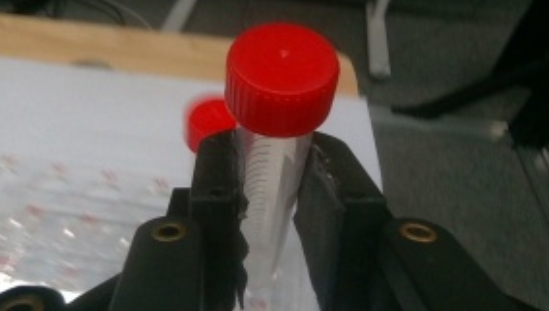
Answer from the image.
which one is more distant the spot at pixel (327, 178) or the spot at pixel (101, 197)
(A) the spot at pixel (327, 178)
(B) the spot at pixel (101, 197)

(B) the spot at pixel (101, 197)

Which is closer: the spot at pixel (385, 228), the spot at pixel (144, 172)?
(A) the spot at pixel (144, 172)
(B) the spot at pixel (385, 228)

(B) the spot at pixel (385, 228)

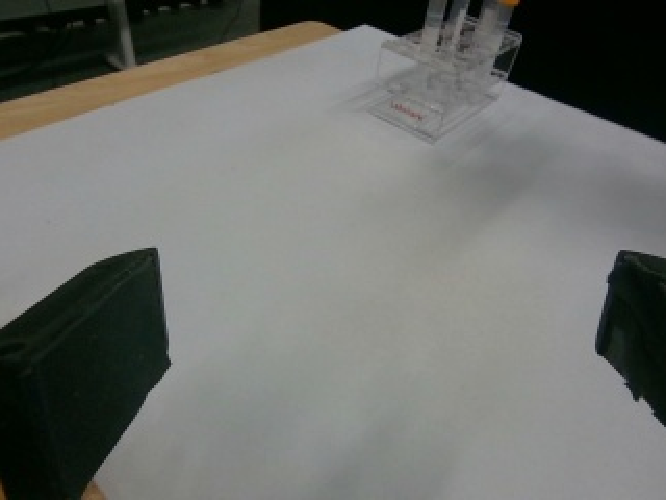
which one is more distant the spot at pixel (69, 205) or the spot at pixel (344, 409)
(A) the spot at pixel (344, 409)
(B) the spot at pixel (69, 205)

(B) the spot at pixel (69, 205)

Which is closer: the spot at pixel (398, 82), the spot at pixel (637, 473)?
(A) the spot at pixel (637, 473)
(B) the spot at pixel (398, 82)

(A) the spot at pixel (637, 473)

